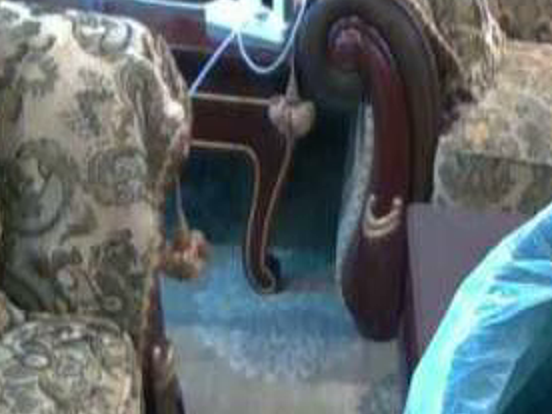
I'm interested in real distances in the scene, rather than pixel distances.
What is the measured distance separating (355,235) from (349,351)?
0.21 meters

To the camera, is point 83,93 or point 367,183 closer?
point 83,93

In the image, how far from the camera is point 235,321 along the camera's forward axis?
1.57m

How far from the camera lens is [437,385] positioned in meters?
0.17

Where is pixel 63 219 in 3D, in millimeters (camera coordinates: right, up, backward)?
(-272, -14, -919)

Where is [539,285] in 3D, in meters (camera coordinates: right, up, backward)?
(0.078, -0.017, -0.181)

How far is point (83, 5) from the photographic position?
5.329ft

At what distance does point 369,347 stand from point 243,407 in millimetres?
319

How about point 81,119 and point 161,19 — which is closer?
point 81,119

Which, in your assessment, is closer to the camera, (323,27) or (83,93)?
(83,93)

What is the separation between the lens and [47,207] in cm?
91.9

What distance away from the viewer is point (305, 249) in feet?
5.36

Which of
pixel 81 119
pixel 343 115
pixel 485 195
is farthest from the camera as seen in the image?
pixel 343 115

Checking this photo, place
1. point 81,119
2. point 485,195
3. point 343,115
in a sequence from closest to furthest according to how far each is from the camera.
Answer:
point 81,119
point 485,195
point 343,115

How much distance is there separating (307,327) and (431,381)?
4.556ft

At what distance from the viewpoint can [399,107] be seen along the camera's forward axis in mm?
1362

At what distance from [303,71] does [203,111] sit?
249mm

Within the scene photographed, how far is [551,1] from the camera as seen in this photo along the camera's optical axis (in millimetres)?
1738

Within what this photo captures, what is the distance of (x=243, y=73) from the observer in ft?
4.78

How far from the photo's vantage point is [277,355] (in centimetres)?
149.2

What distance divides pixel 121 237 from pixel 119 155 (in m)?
0.08

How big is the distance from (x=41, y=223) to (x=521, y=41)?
135.1cm

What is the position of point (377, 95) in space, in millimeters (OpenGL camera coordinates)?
(215, 177, -1362)
